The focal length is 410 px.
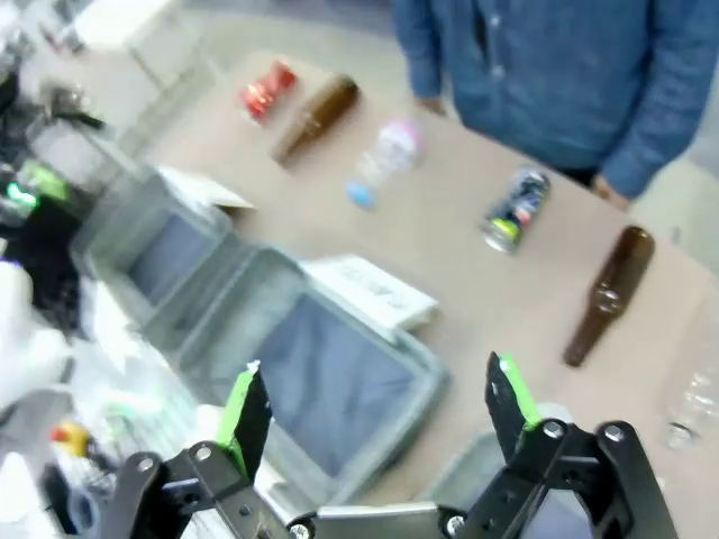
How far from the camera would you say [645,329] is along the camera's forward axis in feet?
1.368

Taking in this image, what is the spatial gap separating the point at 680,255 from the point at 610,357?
0.183 metres

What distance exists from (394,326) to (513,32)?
1.348ft

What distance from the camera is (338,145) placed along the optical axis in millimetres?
671

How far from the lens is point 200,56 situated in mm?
2502

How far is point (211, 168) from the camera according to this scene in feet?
2.449

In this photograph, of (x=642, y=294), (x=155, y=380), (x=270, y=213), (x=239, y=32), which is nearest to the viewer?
(x=642, y=294)

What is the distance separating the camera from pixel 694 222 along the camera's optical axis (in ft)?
3.966

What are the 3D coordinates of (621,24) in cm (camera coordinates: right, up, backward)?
(30.8, 29.9, -34.4)

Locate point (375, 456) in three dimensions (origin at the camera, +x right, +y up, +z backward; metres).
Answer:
(0.015, -0.172, -0.370)

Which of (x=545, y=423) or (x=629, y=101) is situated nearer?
(x=545, y=423)

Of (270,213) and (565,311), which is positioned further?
(270,213)

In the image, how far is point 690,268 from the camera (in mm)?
421

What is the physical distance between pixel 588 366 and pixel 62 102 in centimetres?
66.3

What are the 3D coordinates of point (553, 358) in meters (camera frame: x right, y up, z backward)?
(0.229, -0.096, -0.444)

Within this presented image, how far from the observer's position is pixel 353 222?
600 mm

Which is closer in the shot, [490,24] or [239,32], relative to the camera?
[490,24]

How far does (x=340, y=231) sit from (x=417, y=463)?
339 mm

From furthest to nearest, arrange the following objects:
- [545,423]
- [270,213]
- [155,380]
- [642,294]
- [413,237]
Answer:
[155,380] > [270,213] > [413,237] > [642,294] > [545,423]

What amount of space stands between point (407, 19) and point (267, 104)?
0.307m

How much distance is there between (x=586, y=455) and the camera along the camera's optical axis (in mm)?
87

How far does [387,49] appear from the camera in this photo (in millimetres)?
2060

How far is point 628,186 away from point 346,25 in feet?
7.635
